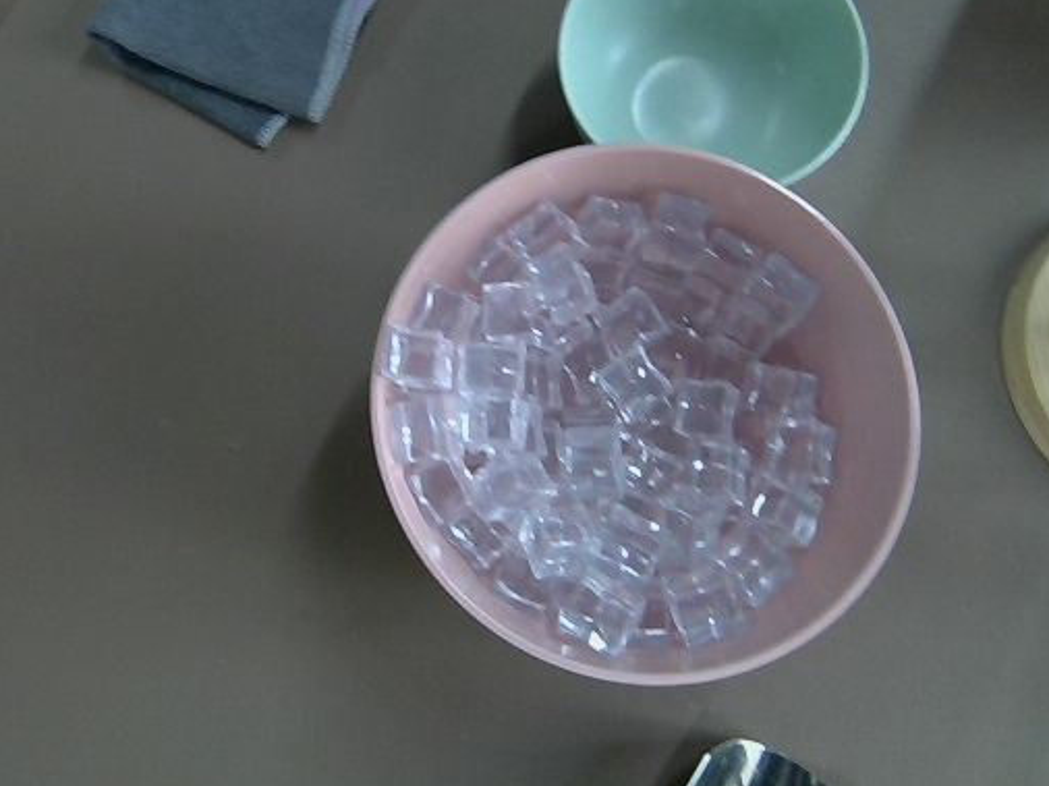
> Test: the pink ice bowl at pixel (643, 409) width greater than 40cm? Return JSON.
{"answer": false}
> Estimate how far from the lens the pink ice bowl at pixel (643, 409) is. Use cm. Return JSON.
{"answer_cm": 39.5}
